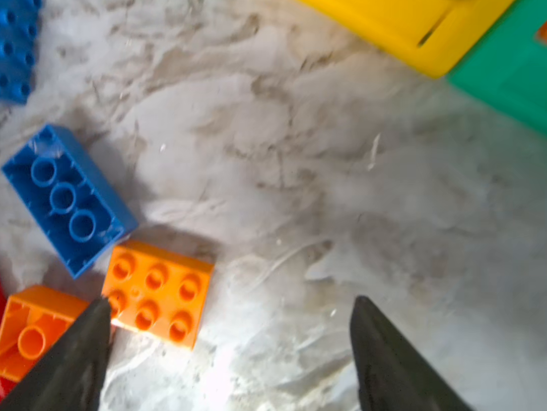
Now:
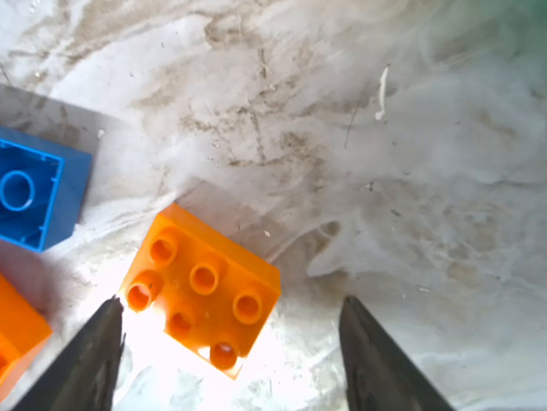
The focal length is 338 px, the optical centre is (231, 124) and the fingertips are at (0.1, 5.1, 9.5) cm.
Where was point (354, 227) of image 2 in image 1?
[344, 246]
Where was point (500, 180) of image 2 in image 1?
[452, 227]
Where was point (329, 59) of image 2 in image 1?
[339, 121]
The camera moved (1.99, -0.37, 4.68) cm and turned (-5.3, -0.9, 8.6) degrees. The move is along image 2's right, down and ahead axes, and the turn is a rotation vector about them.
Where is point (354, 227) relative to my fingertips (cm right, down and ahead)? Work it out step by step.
Match in image 1: (344, 246)
Lens distortion: small, but non-square pixels can throw off triangulation
Depth by eye ≈ 12.5 cm
Right of the camera ≈ 4.6 cm
Down from the camera ≈ 3.5 cm
Offset = (right, down, depth) − fingertips = (4.6, 3.5, 12.5) − (0.1, 5.1, 9.5) = (4.5, -1.6, 3.0) cm
Between the fingers? no
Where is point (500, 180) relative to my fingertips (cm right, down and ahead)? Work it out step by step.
Match in image 1: (452, 227)
Lens distortion: small
Without the rotation = (452, 227) rotated by (5.3, 0.9, -8.6) degrees = (466, 161)
Shift in x = 466 − 500 = -34 px
Pixels from centre = 466 − 231 = 235 px
Depth = (focal length × move right − pixels from centre × move ahead) ÷ shift = (338 × 1.99 − 235 × 4.68) ÷ (-34) = (672.62 − 1099.8) ÷ (-34) = -427.18 ÷ (-34) = 12.6 cm
Right of the camera ≈ 10.1 cm
Down from the camera ≈ 1.9 cm
Offset = (right, down, depth) − fingertips = (10.1, 1.9, 12.6) − (0.1, 5.1, 9.5) = (10.0, -3.2, 3.1) cm
Between the fingers? no
